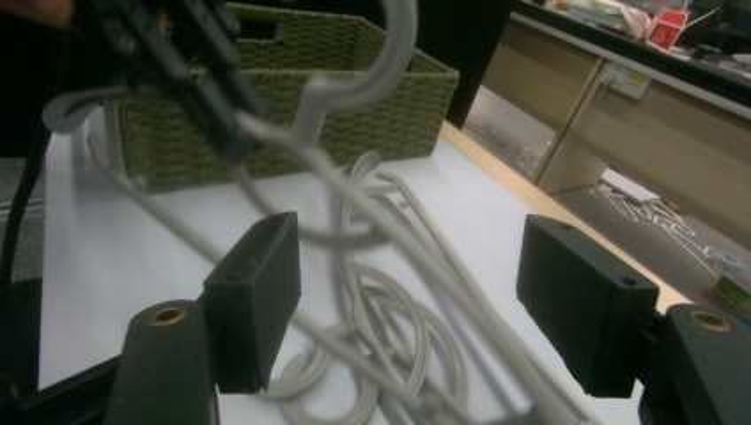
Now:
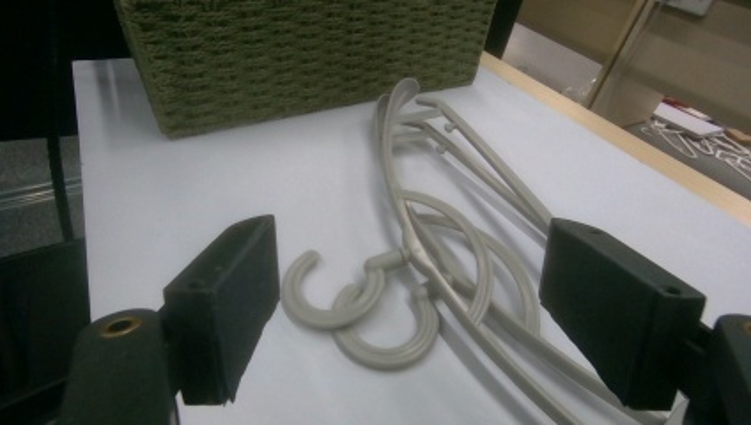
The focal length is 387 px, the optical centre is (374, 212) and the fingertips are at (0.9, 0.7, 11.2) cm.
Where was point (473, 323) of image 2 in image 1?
[409, 396]
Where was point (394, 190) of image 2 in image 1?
[347, 261]
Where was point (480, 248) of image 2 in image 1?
[420, 324]
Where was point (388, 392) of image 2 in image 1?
out of view
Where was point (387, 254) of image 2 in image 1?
[336, 326]
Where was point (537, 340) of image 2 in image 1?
[463, 416]
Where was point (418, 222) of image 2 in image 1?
[368, 294]
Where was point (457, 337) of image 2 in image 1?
[394, 410]
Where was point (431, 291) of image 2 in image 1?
[372, 363]
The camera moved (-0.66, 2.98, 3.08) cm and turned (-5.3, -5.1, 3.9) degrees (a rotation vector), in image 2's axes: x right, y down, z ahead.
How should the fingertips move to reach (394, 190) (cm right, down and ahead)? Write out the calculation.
In image 1: (347, 261)
Lens distortion: small
With the camera's turn undone = (347, 261) rotated by (5.3, 5.1, -3.9) degrees = (384, 225)
Disparity in y = 225 − 190 = 35 px
Pixels from centre = 225 − 212 = 13 px
Depth = (focal length × move down − pixels from centre × move ahead) ÷ disparity = (387 × 2.98 − 13 × 3.08) ÷ 35 = (1153.26 − 40.04) ÷ 35 = 1113.22 ÷ 35 = 31.8 cm
Right of the camera = (x − centre x) × depth ÷ focal length = (394 − 374) × 31.8 ÷ 387 = 1.6 cm
Down from the camera = (y − centre y) × depth ÷ focal length = (190 − 212) × 31.8 ÷ 387 = -1.8 cm
Offset = (right, down, depth) − fingertips = (1.6, -1.8, 31.8) − (0.9, 0.7, 11.2) = (0.7, -2.5, 20.6) cm
Would the fingertips close on that exact spot? no
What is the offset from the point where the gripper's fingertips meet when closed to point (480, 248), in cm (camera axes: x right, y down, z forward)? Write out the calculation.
In image 1: (420, 324)
Lens distortion: small
With the camera's turn undone = (420, 324) rotated by (5.3, 5.1, -3.9) degrees = (460, 283)
Disparity in y = 283 − 248 = 35 px
Pixels from centre = 283 − 212 = 71 px
Depth = (focal length × move down − pixels from centre × move ahead) ÷ disparity = (387 × 2.98 − 71 × 3.08) ÷ 35 = (1153.26 − 218.68) ÷ 35 = 934.58 ÷ 35 = 26.7 cm
Right of the camera = (x − centre x) × depth ÷ focal length = (480 − 374) × 26.7 ÷ 387 = 7.3 cm
Down from the camera = (y − centre y) × depth ÷ focal length = (248 − 212) × 26.7 ÷ 387 = 2.5 cm
Offset = (right, down, depth) − fingertips = (7.3, 2.5, 26.7) − (0.9, 0.7, 11.2) = (6.4, 1.8, 15.5) cm
Would the fingertips close on that exact spot? no
